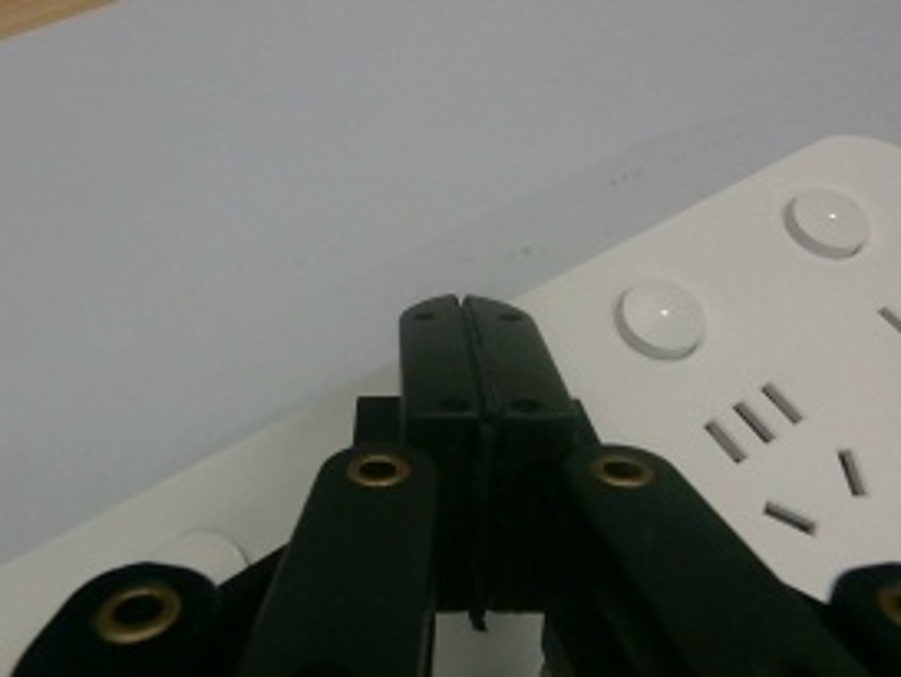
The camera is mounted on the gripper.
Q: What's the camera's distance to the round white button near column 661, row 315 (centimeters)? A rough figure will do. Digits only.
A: 12
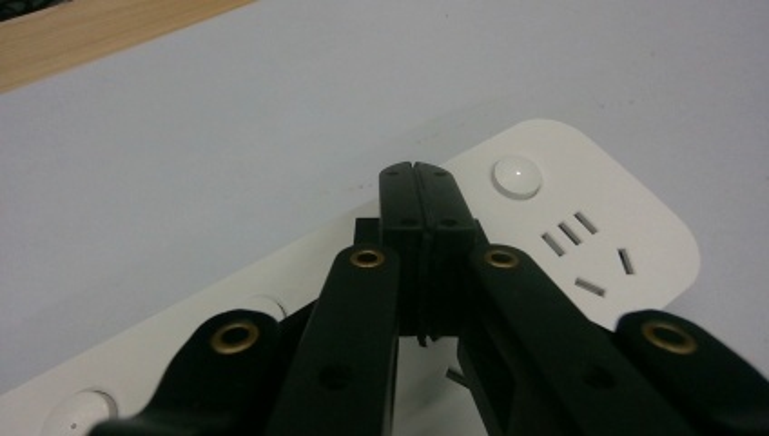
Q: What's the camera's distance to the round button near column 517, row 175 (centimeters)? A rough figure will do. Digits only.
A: 12
